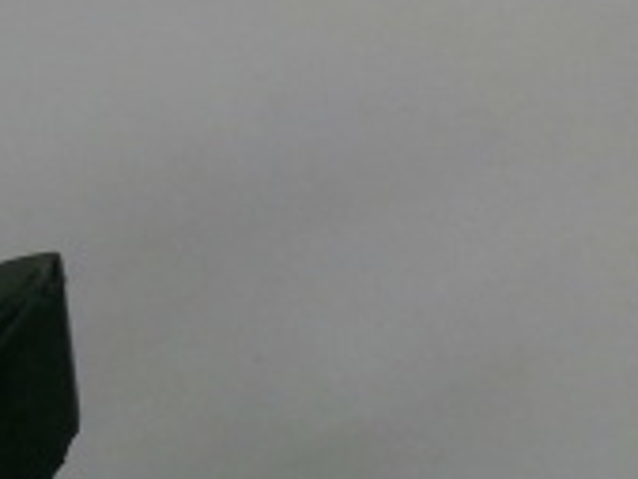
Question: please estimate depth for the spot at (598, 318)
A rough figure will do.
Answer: Roughly 7 in from the viewpoint.

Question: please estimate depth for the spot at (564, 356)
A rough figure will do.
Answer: Roughly 7 in from the viewpoint.

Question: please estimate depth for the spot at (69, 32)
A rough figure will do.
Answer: Roughly 9 in from the viewpoint.

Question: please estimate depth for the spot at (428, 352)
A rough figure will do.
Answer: Roughly 7 in from the viewpoint.

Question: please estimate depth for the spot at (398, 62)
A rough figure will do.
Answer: Roughly 9 in from the viewpoint.

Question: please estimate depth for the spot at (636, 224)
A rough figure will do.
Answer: Roughly 8 in from the viewpoint.

